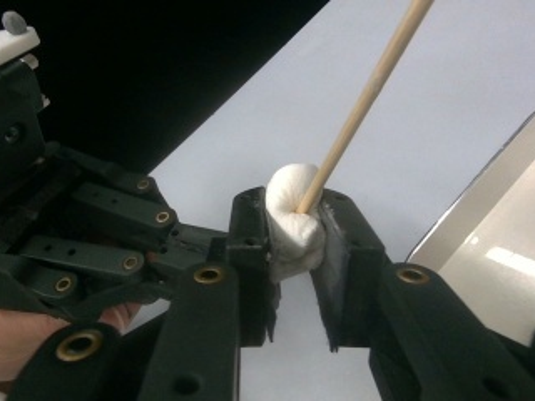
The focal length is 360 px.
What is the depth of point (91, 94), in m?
0.86
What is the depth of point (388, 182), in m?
0.23
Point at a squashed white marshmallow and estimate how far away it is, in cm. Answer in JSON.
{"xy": [295, 228], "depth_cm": 9.0}
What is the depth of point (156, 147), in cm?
96.5
